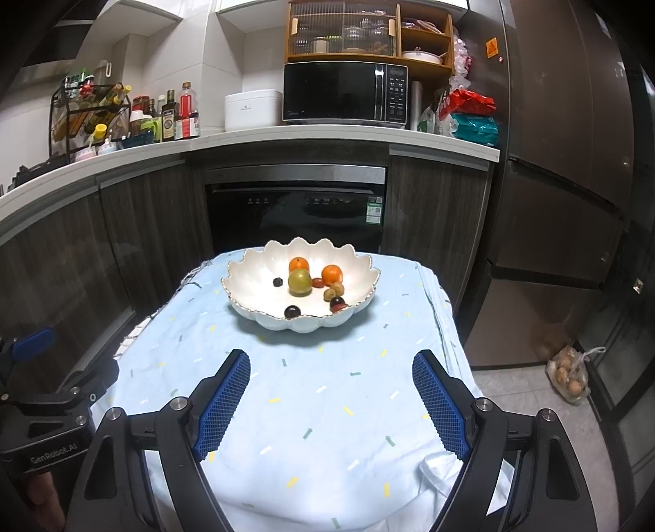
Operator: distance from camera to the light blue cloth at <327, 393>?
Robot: The depth is 30.2 cm.
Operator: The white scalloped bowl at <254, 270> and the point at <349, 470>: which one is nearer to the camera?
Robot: That's the point at <349, 470>.
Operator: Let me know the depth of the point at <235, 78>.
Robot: Roughly 83.5 cm.
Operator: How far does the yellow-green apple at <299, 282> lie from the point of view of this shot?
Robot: Approximately 46.7 cm.
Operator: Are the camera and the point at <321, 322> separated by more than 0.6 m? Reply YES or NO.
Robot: NO
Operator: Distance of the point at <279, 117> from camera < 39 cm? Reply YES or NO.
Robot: NO
